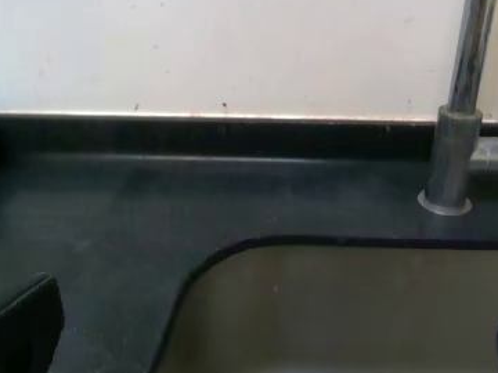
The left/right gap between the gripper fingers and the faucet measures 15.7 cm to the right.
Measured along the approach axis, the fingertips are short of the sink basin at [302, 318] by 20.5 cm.
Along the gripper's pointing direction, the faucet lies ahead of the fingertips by 28.0 cm.
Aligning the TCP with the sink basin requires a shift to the right.
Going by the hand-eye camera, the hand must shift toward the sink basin down.
